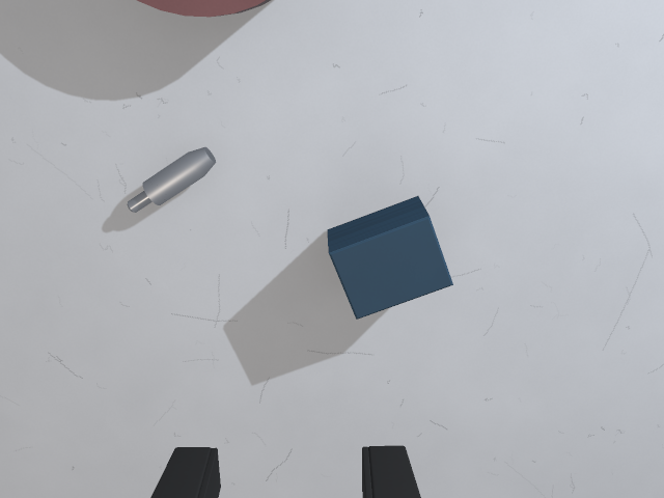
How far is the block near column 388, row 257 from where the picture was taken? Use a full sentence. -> The distance from the camera to the block near column 388, row 257 is 245mm.
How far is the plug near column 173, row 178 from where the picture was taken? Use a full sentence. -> The distance from the camera to the plug near column 173, row 178 is 250mm.
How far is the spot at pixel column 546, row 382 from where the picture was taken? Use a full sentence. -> The distance from the camera to the spot at pixel column 546, row 382 is 301mm.
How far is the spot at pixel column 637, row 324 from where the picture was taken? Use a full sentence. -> The distance from the camera to the spot at pixel column 637, row 324 is 291mm.
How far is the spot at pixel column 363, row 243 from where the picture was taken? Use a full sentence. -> The distance from the camera to the spot at pixel column 363, row 243 is 243mm.
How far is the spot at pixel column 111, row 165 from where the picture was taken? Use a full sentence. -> The distance from the camera to the spot at pixel column 111, row 165 is 259mm.
